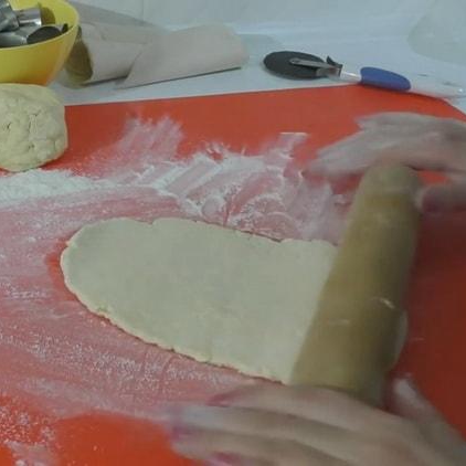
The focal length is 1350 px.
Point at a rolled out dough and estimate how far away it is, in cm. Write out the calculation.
Position in the image: (202, 289)
Opposite edges: (61, 258), (313, 311)
Size in the image = √((313 - 61)² + (311 - 258)²) = 258 px
Real size ≈ 20.1 cm
Distance from the camera = focal length × real size / size in the image = 1350 × 20.1 / 258 = 105.2 cm
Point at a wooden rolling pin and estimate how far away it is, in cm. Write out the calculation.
Position in the image: (364, 290)
Opposite edges: (338, 388), (398, 167)
Size in the image = √((398 - 338)² + (388 - 167)²) = 229 px
Real size ≈ 16.9 cm
Distance from the camera = focal length × real size / size in the image = 1350 × 16.9 / 229 = 99.6 cm
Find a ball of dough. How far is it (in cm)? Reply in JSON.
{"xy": [10, 125], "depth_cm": 117.6}
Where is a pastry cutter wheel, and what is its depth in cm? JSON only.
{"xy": [358, 75], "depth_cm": 138.1}
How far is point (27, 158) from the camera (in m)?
1.19
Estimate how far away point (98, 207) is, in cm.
115.4
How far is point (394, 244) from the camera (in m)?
1.05
